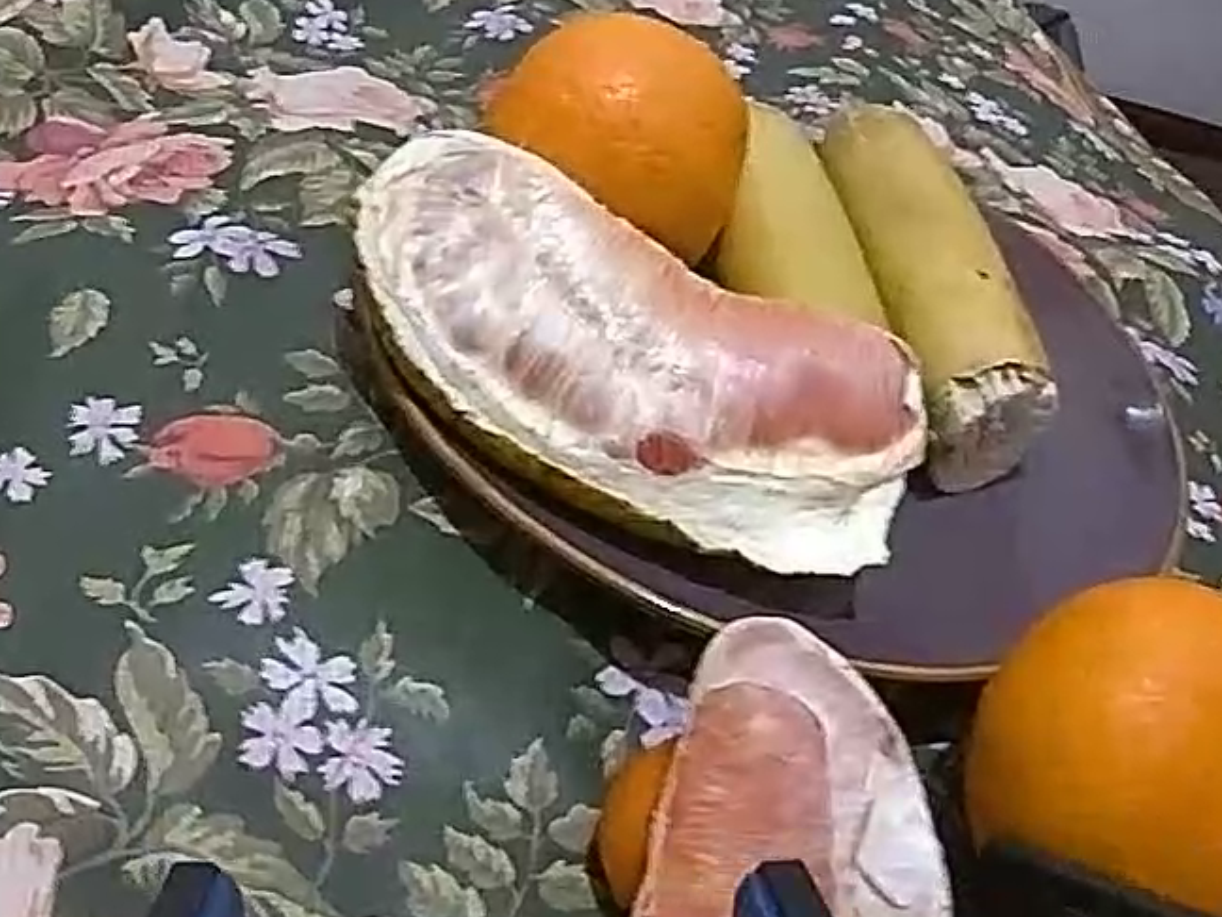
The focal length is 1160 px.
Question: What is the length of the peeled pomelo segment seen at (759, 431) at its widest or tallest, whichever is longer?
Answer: about 110 mm

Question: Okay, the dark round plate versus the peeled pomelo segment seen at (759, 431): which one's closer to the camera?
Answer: the peeled pomelo segment

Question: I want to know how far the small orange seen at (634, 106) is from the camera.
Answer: about 214 mm

